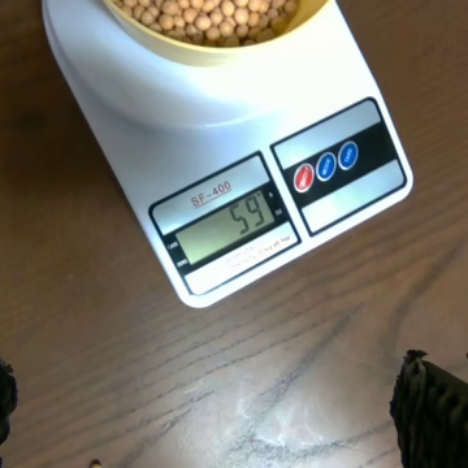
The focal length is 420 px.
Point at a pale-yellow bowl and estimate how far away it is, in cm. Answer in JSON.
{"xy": [190, 53], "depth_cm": 17.7}
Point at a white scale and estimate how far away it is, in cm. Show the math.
Position in the image: (254, 150)
Edge pixels: (109, 161), (352, 37)
Size in pixels = √((352 - 109)² + (161 - 37)²) = 273 px
Real size ≈ 15.0 cm
Depth = focal length · real size / size in pixels = 420 · 15.0 / 273 = 23.1 cm
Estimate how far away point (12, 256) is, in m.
0.227
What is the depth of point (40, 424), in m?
0.227
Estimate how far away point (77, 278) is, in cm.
23.2
